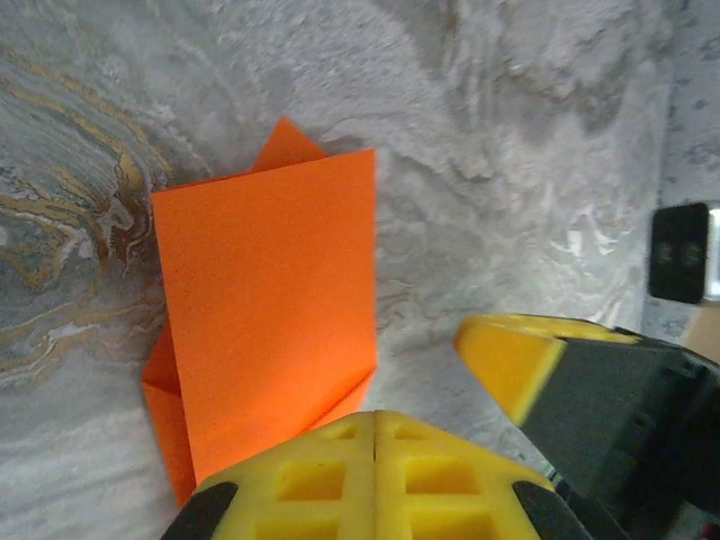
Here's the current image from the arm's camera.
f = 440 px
* **nearer the camera, the folded paper at pixel 264,305 or the surface at 568,77:** The folded paper at pixel 264,305
* **more distant: the surface at 35,345 or the surface at 318,343:** The surface at 318,343
* **depth at the surface at 644,126:** 16.6 inches
* **distance the surface at 318,343 to the folded paper at pixel 264,305:** 1.3 inches
* **farther from lens, the surface at 2,177 or the surface at 368,86:** The surface at 368,86
* **the surface at 332,305 z distance from camera:** 6.7 inches
